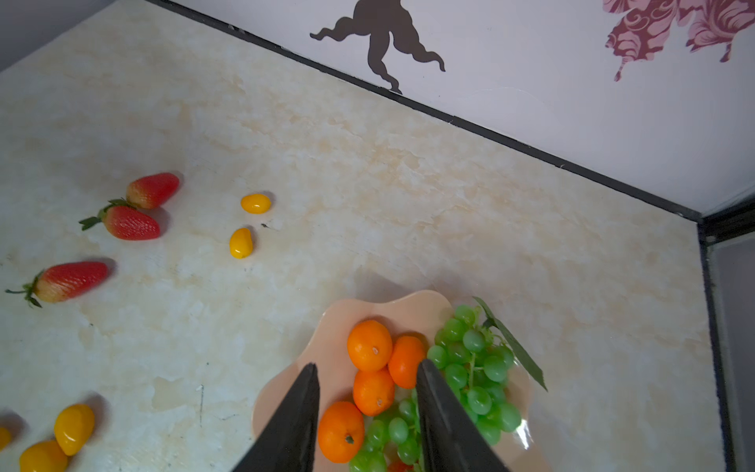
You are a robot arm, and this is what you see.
**Is the small round orange tangerine at (373, 384) more than 0.83 inches wide, edge to edge?
1. No 2. Yes**
2

**Is the strawberry at (150, 190) more than 1.1 inches wide, edge to edge?
1. Yes 2. No**
1

**Is the small orange fruit at (368, 343) more than 0.85 inches wide, edge to edge?
1. No 2. Yes**
2

**How far is the small orange fruit at (368, 343) from me, looking through this camera?
1. 37 inches 2. 19 inches 3. 10 inches 4. 72 inches**
3

**What's the z-distance of the fruit bowl from the camera?
1. 2 inches 2. 4 inches 3. 6 inches 4. 11 inches**
4

